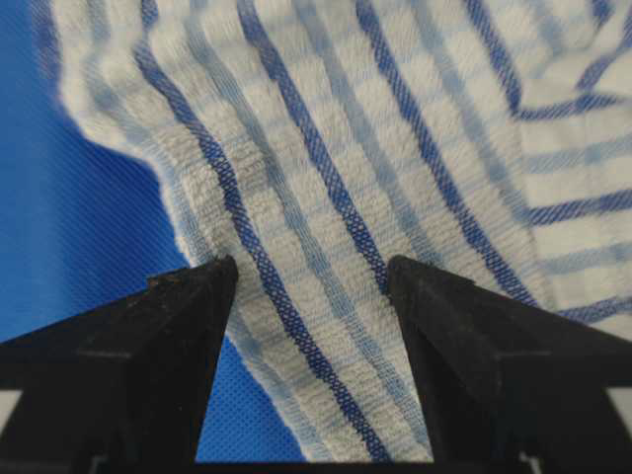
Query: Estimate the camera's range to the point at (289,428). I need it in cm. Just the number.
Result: 16.4
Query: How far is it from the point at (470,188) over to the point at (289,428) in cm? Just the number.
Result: 7.6
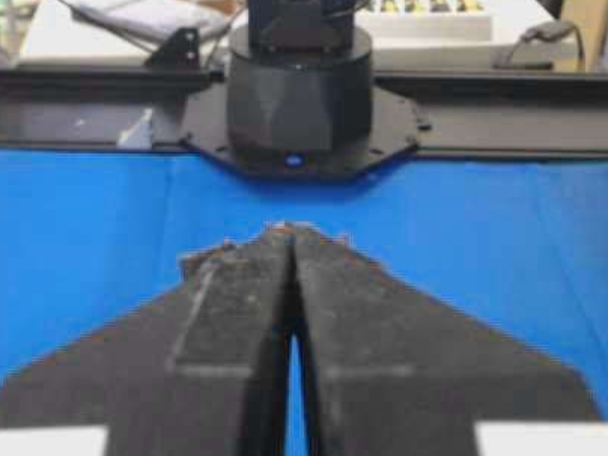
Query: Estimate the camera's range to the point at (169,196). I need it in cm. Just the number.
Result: 72.9
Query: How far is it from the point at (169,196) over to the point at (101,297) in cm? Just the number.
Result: 13.4
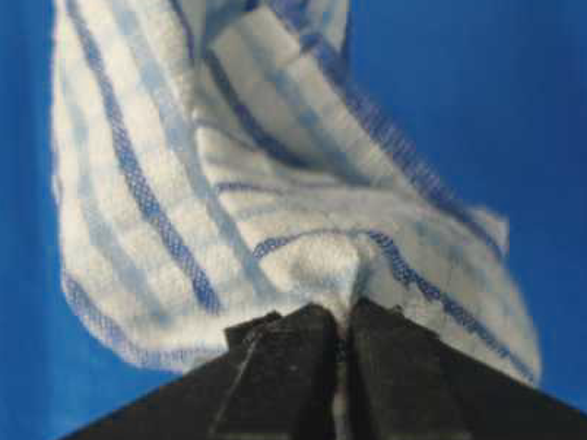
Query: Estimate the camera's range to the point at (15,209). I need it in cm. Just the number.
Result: 36.4
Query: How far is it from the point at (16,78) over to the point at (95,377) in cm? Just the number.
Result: 12.1
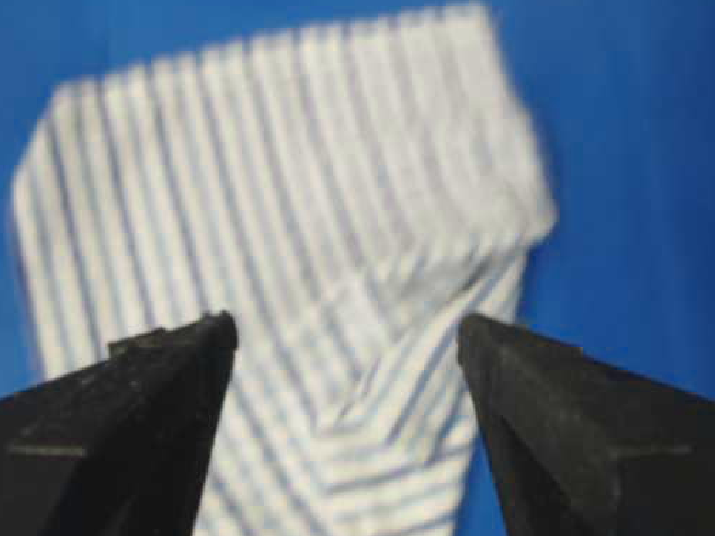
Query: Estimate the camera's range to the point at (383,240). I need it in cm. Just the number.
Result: 45.9
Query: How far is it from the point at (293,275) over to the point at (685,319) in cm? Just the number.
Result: 19.7
